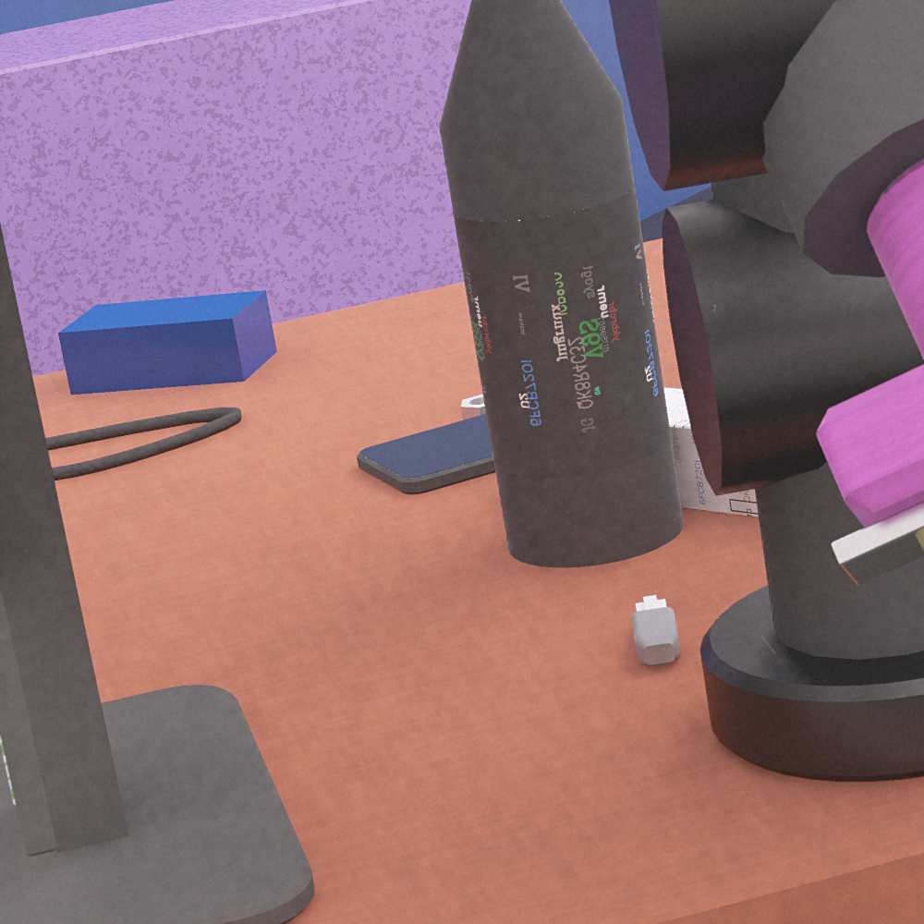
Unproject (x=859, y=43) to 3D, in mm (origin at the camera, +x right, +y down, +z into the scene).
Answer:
(90, -95, 688)

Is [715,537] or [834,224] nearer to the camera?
[834,224]

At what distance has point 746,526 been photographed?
1.28m

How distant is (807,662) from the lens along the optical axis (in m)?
1.03

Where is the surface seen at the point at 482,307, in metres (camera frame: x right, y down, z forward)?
(0.009, -0.064, 1.249)

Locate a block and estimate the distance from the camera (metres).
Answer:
(168,343), 1.639 metres

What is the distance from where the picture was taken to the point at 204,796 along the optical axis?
3.512 ft

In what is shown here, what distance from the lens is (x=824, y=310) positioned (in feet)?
3.22

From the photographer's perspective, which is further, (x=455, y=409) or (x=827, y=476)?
(x=455, y=409)

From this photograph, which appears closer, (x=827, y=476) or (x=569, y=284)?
(x=827, y=476)

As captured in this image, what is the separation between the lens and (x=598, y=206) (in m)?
1.23

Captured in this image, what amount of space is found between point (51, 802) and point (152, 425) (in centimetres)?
54.7

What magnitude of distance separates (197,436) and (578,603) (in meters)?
0.37

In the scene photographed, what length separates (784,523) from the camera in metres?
1.03

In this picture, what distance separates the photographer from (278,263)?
3269mm

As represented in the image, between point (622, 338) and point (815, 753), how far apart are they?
0.28 m

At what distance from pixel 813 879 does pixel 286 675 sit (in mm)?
306

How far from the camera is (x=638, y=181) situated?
234.20 inches
